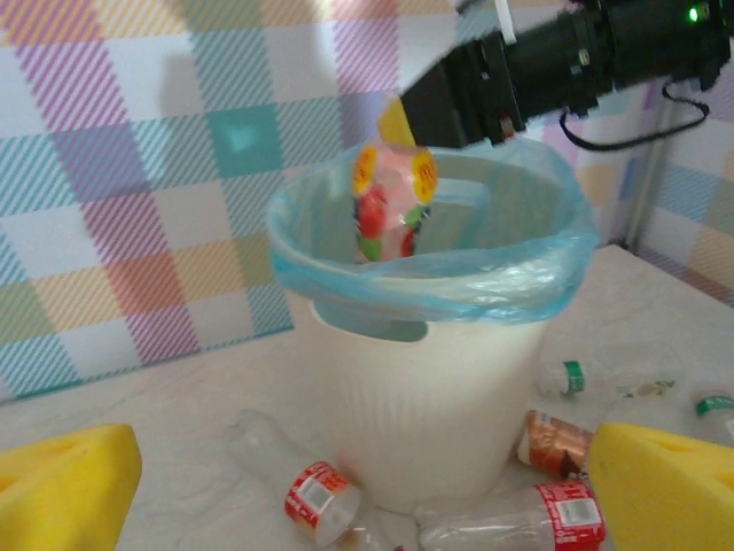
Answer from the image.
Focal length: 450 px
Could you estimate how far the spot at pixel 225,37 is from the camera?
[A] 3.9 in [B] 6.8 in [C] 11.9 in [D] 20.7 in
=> D
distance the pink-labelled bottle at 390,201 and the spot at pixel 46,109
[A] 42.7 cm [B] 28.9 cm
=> A
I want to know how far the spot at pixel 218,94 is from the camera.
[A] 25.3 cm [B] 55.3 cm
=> B
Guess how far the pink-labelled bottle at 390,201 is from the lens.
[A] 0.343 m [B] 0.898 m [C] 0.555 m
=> A
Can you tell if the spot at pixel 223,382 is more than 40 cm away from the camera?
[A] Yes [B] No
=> A
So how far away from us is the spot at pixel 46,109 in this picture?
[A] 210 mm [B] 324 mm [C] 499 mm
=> C
